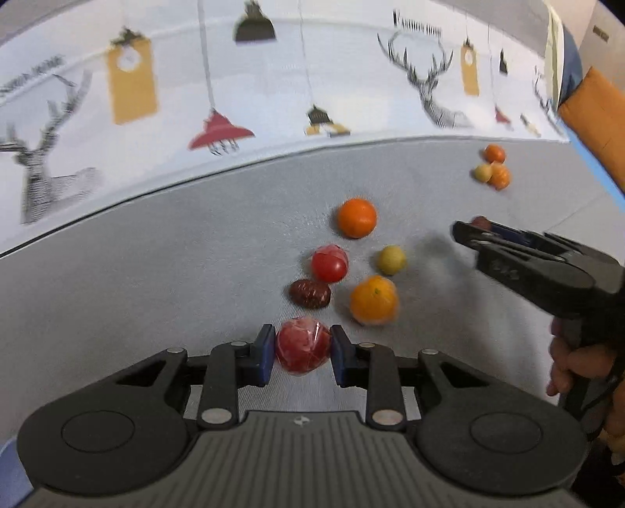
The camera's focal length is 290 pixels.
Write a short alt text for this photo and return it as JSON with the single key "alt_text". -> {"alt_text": "A black two-fingered gripper reaches toward small fruits on a grey fabric surface, with a second handheld gripper at the right and a white cloth printed with deer and lamps behind."}
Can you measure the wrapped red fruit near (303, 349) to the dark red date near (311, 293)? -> Approximately 3.7 inches.
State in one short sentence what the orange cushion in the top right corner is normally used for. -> It is normally used for resting or leaning against comfortably.
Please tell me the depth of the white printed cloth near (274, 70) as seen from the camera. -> Approximately 12.8 inches.
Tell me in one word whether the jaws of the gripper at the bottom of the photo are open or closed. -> Open
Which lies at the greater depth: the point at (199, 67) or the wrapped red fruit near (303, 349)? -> The point at (199, 67).
